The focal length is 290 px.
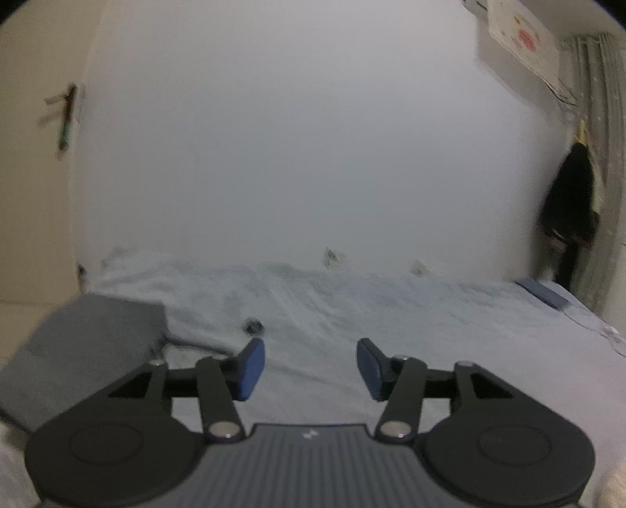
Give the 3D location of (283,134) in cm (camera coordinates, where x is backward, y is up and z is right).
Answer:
(-109.6, 57.6, -11.1)

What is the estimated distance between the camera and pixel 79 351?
24.4 cm

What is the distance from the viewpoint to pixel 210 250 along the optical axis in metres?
1.219

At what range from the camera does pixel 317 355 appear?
0.432 meters

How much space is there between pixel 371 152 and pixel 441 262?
738 mm

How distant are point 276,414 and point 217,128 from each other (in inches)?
42.92

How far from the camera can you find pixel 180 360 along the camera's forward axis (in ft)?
1.189

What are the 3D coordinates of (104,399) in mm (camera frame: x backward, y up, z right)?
(-60, -35, -57)

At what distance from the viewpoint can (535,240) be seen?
1.677m

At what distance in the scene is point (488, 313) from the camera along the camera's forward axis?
0.685m

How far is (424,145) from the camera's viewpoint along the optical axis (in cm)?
123.6

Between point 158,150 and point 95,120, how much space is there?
14.17 inches

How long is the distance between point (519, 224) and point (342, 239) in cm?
129.9

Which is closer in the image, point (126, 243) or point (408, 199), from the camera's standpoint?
point (126, 243)

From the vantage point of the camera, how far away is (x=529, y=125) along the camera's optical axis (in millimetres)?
1310

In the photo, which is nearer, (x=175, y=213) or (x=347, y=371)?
(x=347, y=371)

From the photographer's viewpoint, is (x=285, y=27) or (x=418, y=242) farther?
(x=418, y=242)
